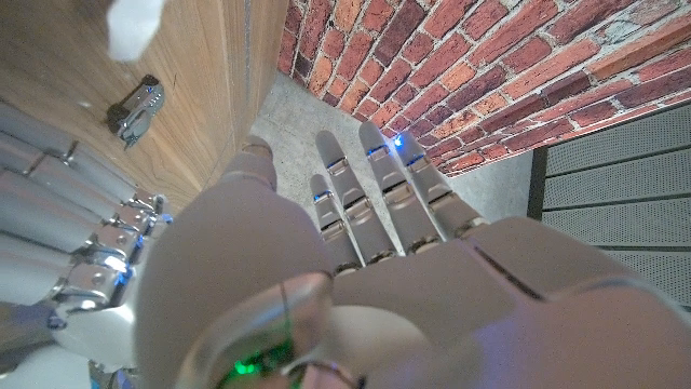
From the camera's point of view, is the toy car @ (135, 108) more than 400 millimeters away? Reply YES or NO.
NO.
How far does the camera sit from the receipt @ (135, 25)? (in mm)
Approximately 198 millimeters.
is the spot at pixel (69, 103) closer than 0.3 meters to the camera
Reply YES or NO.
YES.
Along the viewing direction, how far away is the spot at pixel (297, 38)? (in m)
Approximately 0.764 meters.
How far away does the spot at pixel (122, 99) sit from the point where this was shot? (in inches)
Approximately 8.6 inches.
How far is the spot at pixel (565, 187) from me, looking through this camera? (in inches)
Approximately 51.6 inches.
